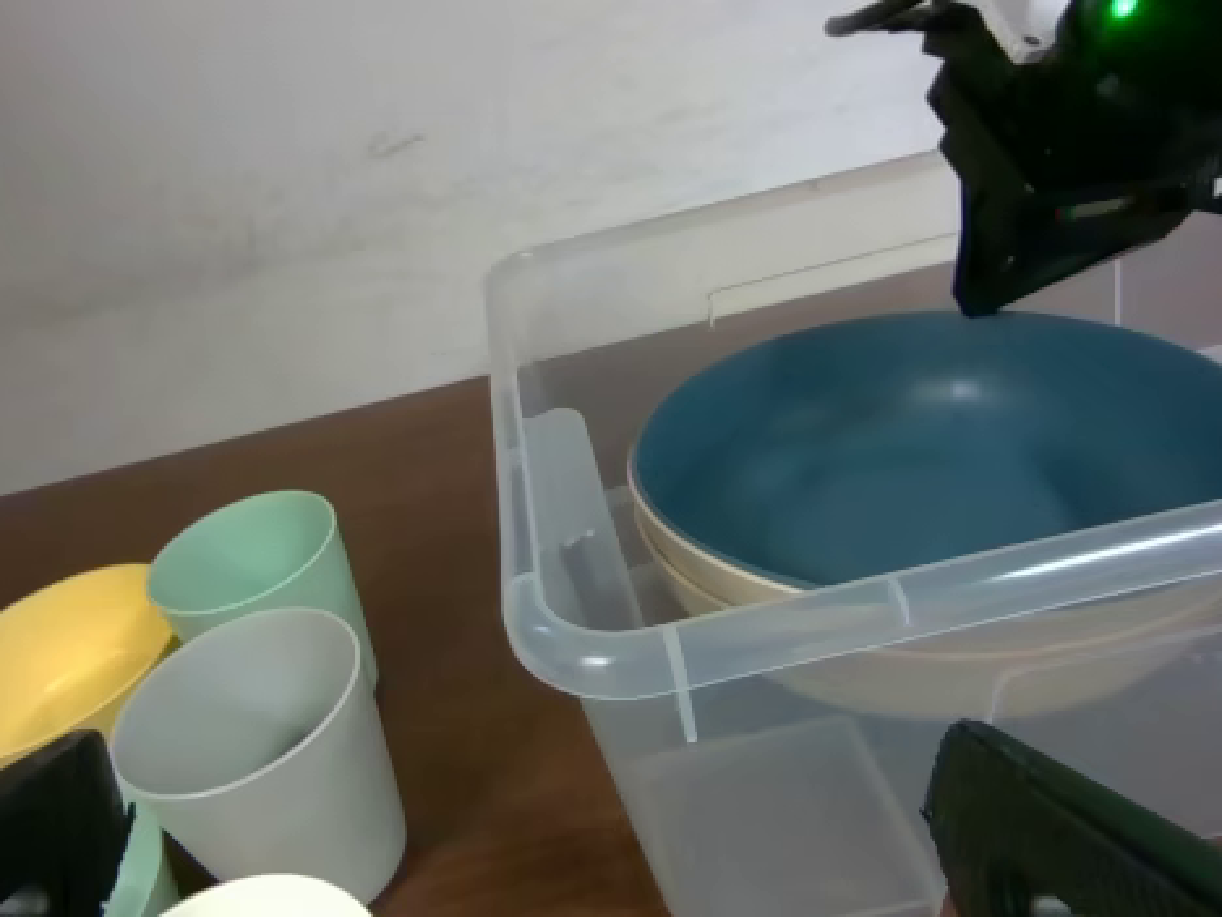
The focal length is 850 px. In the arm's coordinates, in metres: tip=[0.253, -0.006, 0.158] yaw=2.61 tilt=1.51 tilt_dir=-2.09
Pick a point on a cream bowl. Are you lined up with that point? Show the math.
Cream bowl: pixel (1003, 664)
Where the gripper would land if lowered vertically: below the image
Offset right in the image ≈ 0.089 m
Offset up in the image ≈ 0.073 m
Image right, in the arm's axes = (cos(yaw), sin(yaw)) = (cos(2.61), sin(2.61)) = (-0.862, 0.507)
Image up, in the arm's axes = (-sin(yaw), cos(yaw)) = (-0.507, -0.862)
Move = offset right × image right + offset up × image up = 0.089 × (-0.862, 0.507) + 0.073 × (-0.507, -0.862) = (-0.114, -0.018) m
Target = tip + move = (0.253, -0.006) + (-0.114, -0.018) = (0.139, -0.024) m
Length of the move = √((-0.114)² + (-0.018)²) = 0.115 m
Lined up (within 0.02 m)? 0.115 ≥ 0.02, so no
